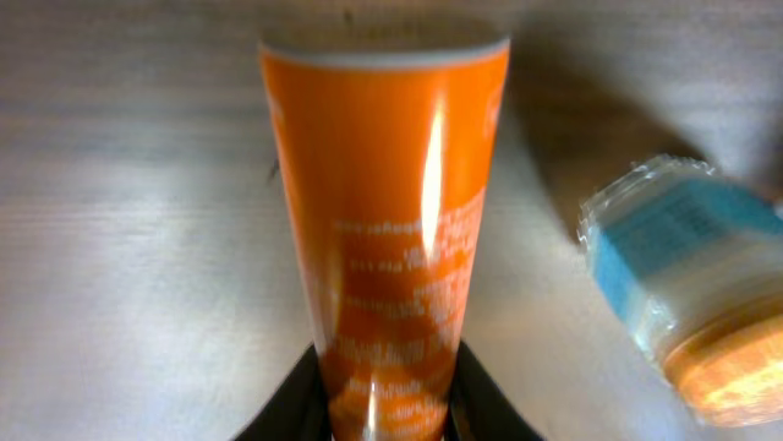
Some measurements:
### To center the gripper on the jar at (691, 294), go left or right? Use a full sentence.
Horizontally, the jar at (691, 294) is offset from the gripper to the right.

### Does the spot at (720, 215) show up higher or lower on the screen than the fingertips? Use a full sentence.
The spot at (720, 215) is higher in the image.

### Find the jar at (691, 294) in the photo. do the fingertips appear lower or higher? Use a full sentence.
The fingertips are lower in the photo.

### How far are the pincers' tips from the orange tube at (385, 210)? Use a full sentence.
From the fingertips, the distance to the orange tube at (385, 210) comes to 2.2 inches.

